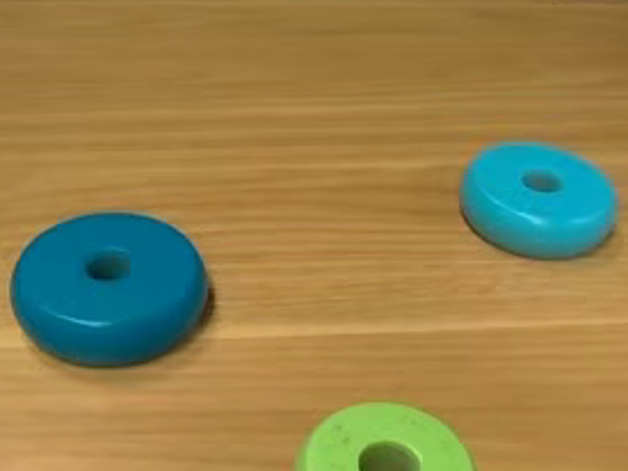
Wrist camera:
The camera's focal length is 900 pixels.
what is distance of pixel (345, 305) to the camera
Reply in plain English.
The camera sees pixel (345, 305) at a depth of 32.9 cm.

Where along the depth axis is pixel (181, 314), counting from the camera? Reply in plain English.
The depth at pixel (181, 314) is 29.6 cm.

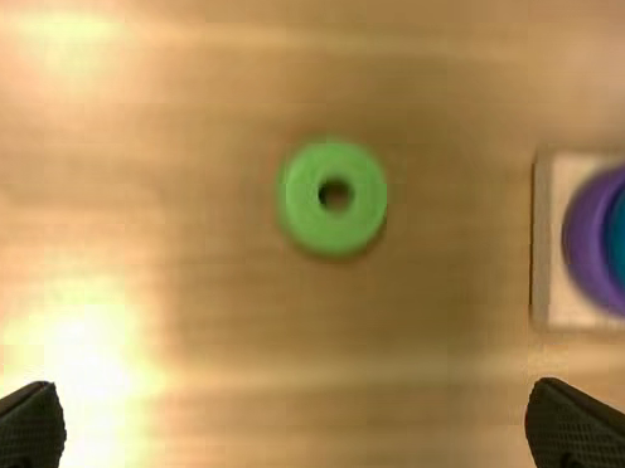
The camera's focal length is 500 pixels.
what is distance of pixel (464, 341) to the camera
Reply in plain English.
The camera sees pixel (464, 341) at a depth of 25.5 cm.

Where along the depth axis is pixel (402, 349), counting from the camera? Reply in plain English.
The depth at pixel (402, 349) is 24.8 cm.

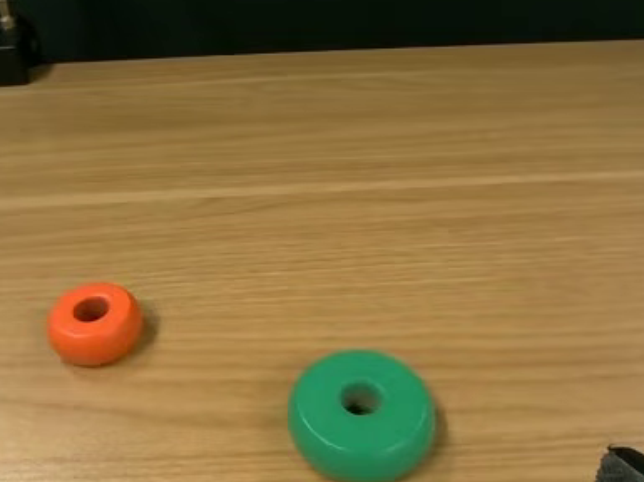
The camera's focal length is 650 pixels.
what is distance of pixel (424, 114) to the camera
Reply in plain English.
The camera sees pixel (424, 114) at a depth of 50.2 cm.

Where along the depth axis is pixel (305, 221), counting from the camera? Reply in plain English.
The depth at pixel (305, 221) is 39.0 cm.

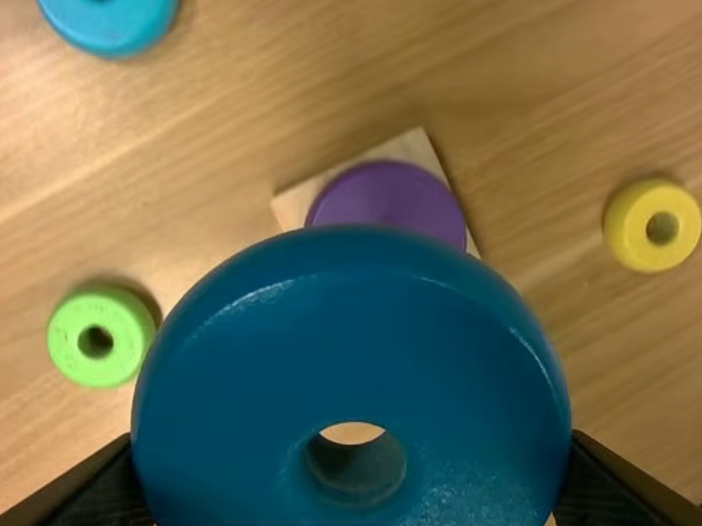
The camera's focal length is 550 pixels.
what is distance of pixel (127, 454) to the camera
Reply in plain English.
The camera sees pixel (127, 454) at a depth of 7.7 cm.

Where along the depth axis is pixel (383, 201), counting from the camera? Reply in plain English.
The depth at pixel (383, 201) is 25.2 cm.

